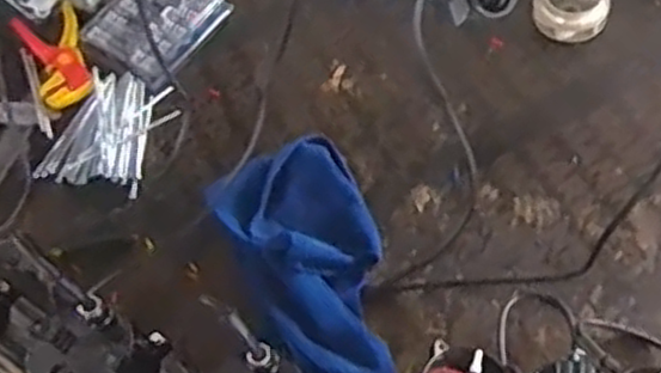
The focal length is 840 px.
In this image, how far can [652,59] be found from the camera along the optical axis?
1.09m

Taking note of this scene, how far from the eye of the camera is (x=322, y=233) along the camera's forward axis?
96.4 cm

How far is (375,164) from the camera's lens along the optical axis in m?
1.04

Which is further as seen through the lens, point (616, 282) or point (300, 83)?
point (300, 83)

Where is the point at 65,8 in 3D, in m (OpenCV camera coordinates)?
(-0.355, -0.238, 1.184)

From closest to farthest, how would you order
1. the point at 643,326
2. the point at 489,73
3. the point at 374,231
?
1. the point at 643,326
2. the point at 374,231
3. the point at 489,73

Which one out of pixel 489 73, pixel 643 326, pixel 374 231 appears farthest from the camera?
pixel 489 73

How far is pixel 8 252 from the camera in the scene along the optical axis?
3.241ft

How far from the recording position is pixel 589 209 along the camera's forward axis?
968 millimetres

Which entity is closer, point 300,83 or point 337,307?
point 337,307

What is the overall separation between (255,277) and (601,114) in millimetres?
462

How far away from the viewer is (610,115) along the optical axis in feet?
3.29

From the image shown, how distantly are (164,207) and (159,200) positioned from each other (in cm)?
1.0

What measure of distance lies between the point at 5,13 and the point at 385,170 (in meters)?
0.57

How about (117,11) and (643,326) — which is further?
(117,11)

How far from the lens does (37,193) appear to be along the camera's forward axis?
1073 millimetres

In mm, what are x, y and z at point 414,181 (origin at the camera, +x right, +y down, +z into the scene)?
(102, -7, 1018)

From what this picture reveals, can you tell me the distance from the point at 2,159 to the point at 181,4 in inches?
12.10

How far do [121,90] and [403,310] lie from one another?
1.569 feet

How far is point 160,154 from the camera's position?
1.08 metres

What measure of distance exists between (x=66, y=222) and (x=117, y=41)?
0.27m

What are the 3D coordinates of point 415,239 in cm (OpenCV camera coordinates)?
(9.8, 6.2, 96.8)

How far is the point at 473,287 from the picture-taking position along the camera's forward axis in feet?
3.01
